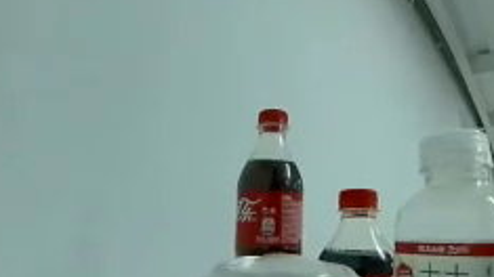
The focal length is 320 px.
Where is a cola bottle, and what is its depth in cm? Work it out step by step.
Pixel: (268, 223)
Opposite edges: (238, 182), (301, 182)
Span in pixels = 301 - 238 = 63 px
Actual span ~ 5.6 cm
Depth = focal length * actual span / span in pixels = 320 * 5.6 / 63 = 28.4 cm
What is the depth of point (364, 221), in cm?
22.4
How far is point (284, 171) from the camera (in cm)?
27.9
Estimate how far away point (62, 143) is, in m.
0.430
